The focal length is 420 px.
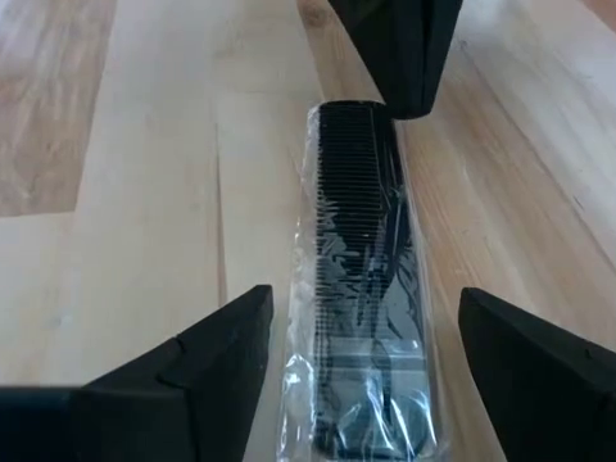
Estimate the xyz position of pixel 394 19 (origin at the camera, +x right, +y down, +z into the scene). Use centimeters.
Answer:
(2.7, -6.5, 12.7)

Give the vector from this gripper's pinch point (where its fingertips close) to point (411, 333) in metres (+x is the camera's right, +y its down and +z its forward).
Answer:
(0.013, 0.009, 0.004)

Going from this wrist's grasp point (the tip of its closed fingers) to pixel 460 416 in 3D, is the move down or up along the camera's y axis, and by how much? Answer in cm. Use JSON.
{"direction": "down", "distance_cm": 2.7}

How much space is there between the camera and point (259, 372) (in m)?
0.093

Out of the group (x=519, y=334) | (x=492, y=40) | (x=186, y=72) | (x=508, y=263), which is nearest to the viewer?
(x=519, y=334)

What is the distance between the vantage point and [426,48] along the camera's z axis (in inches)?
5.19

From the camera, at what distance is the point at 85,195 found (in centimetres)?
13.5

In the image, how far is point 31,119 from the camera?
153 mm

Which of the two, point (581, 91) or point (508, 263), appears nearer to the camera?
point (508, 263)

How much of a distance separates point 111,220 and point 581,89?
8.10 inches

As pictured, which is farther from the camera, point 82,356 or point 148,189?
point 148,189

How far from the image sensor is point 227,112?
0.531ft

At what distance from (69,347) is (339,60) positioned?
0.499ft

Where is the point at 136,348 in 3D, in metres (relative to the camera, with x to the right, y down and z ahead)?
(-0.043, 0.030, 0.107)

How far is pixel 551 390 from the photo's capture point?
0.220 feet

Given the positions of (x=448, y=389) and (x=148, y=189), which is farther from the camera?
(x=148, y=189)

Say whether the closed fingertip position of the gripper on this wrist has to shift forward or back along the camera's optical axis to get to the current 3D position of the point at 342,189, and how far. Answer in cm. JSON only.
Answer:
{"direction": "forward", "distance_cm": 3.2}

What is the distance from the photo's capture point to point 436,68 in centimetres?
13.4

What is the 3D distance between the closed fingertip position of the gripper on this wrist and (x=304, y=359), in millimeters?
22

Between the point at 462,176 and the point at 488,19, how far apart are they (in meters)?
0.123

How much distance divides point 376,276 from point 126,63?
0.138m

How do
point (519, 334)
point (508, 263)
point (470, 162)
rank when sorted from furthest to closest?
point (470, 162), point (508, 263), point (519, 334)

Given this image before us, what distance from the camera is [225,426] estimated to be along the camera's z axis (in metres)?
0.074

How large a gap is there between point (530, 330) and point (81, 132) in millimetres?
153

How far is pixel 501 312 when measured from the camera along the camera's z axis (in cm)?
8.5

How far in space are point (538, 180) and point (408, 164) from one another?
0.049m

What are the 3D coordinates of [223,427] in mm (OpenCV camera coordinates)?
(-15, 34, 73)
